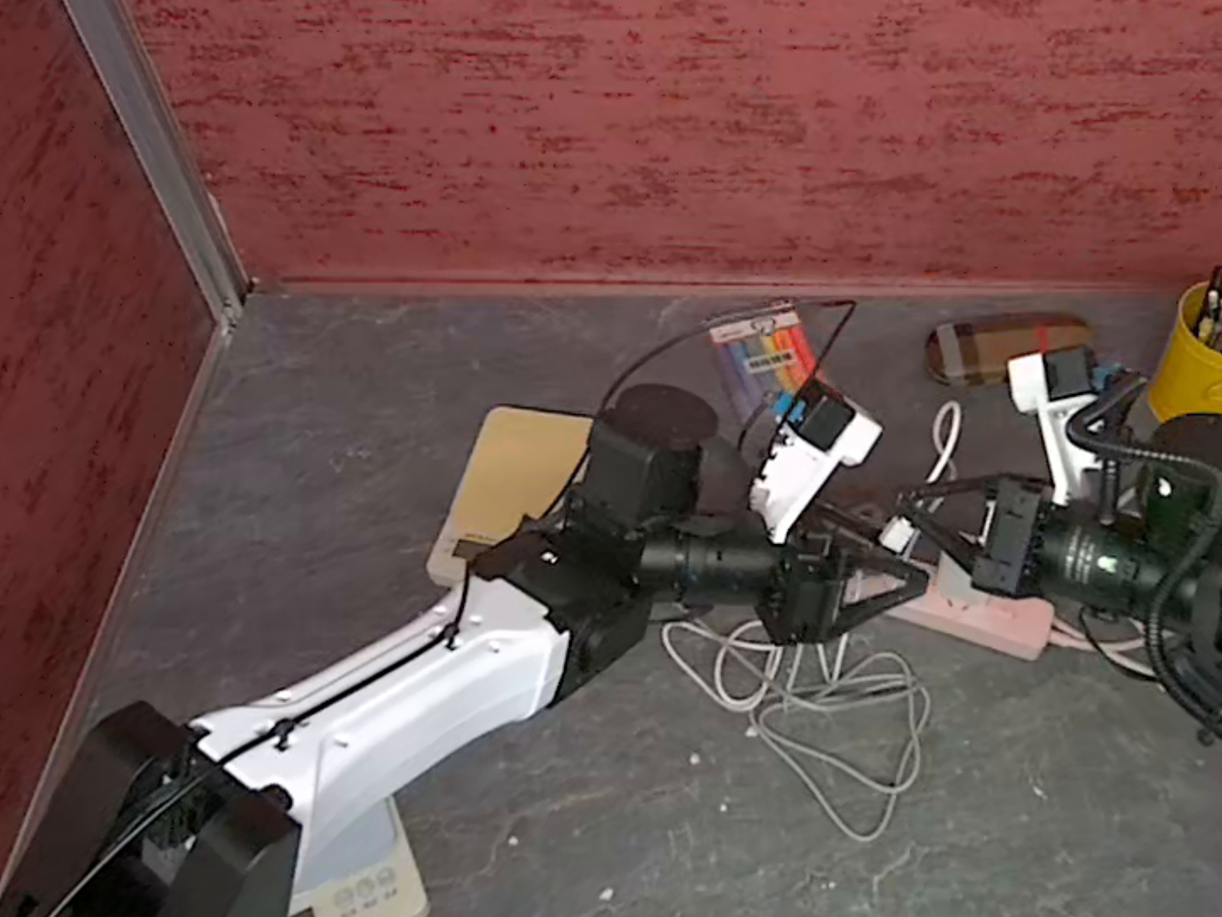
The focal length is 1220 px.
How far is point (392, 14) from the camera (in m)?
1.022
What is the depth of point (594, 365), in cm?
117.6
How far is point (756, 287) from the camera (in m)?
1.244
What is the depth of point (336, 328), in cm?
120.1
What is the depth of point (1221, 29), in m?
1.027
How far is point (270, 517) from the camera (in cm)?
106.2
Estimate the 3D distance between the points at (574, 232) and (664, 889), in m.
0.635
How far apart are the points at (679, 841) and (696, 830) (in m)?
0.015
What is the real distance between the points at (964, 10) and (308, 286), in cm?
72.6
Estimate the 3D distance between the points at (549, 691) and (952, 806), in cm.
40.7
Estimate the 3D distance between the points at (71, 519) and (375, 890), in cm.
41.9
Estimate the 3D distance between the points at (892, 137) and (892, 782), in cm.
56.8
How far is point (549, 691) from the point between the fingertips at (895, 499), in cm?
25.2
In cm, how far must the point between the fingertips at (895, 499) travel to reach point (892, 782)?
26.2
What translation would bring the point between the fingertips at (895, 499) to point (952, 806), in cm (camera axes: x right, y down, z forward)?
5.8, 23.8, 14.4
